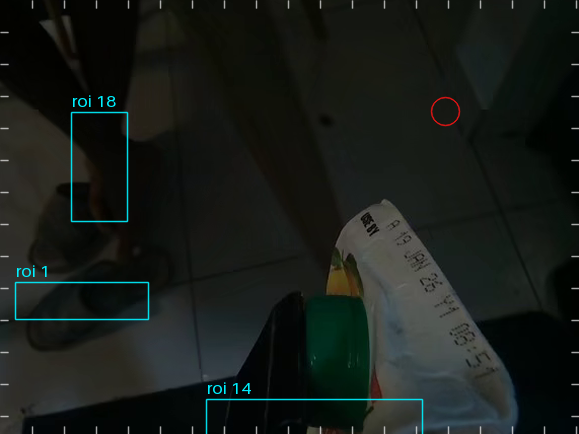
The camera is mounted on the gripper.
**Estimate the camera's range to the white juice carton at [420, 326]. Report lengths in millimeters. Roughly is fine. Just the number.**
72

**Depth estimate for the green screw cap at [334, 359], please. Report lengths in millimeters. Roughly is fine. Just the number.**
77

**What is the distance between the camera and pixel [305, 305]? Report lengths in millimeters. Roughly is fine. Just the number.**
90

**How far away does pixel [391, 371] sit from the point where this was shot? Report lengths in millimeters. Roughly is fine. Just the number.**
70

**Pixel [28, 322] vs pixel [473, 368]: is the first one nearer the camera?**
No.

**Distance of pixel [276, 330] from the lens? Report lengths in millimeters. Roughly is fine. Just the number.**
82

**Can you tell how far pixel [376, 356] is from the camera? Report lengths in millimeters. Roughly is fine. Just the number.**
74

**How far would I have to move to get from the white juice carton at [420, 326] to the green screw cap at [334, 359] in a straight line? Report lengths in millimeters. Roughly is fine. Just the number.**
17

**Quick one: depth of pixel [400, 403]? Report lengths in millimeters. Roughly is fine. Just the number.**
66

